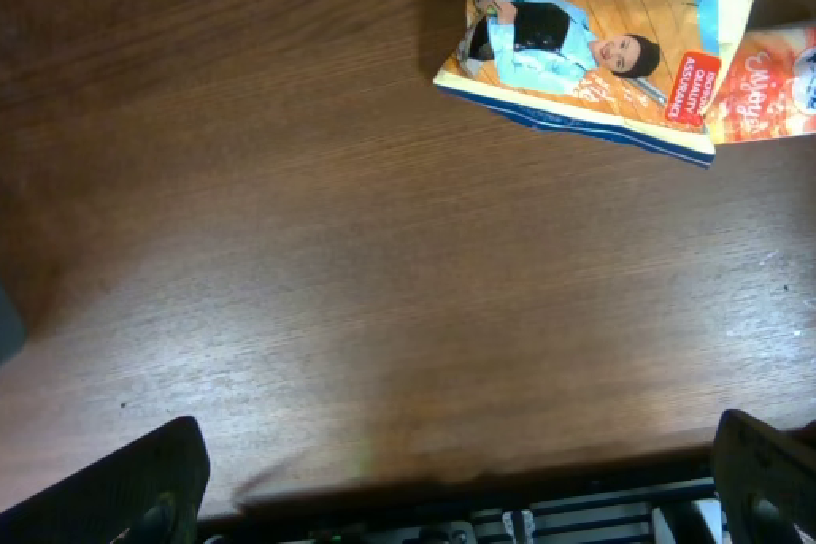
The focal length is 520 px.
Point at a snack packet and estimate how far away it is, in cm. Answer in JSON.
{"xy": [594, 59], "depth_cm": 21.7}
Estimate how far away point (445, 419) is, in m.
0.362
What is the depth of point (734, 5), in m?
0.203
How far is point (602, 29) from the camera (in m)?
0.213
